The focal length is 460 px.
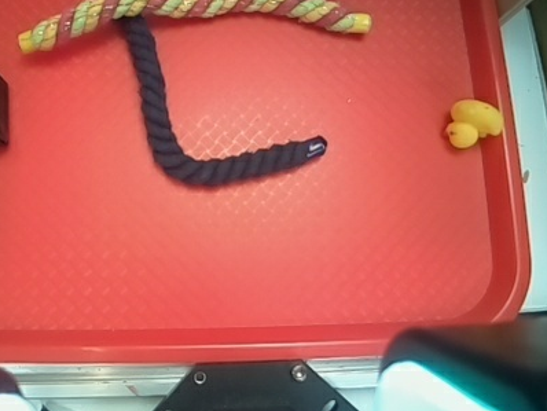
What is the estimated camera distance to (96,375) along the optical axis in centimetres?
26.8

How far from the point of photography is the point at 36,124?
281 millimetres

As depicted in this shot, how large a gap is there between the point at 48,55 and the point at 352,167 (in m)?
0.22

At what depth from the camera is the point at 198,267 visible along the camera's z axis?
0.29 metres

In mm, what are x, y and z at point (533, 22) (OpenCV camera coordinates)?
(195, -136, 348)

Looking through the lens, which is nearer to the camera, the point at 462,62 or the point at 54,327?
the point at 54,327

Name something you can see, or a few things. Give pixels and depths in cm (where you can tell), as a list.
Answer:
- red tray (208,260): 28.8 cm
- small yellow duck (473,123): 31.5 cm
- navy rope (157,116)
- multicolored rope (194,13)

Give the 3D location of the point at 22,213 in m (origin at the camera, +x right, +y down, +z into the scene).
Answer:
(-0.161, 0.005, 0.273)

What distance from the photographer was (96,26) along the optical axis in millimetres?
281

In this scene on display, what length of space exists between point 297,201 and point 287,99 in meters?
0.07

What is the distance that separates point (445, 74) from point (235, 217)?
179mm

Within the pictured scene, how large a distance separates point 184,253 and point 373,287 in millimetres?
124

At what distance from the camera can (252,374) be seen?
0.27 meters

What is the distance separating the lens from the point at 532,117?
0.34 meters

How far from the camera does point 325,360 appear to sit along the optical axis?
29.0 cm

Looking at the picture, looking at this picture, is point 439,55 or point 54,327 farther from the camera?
point 439,55

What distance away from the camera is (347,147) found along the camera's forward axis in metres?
0.31
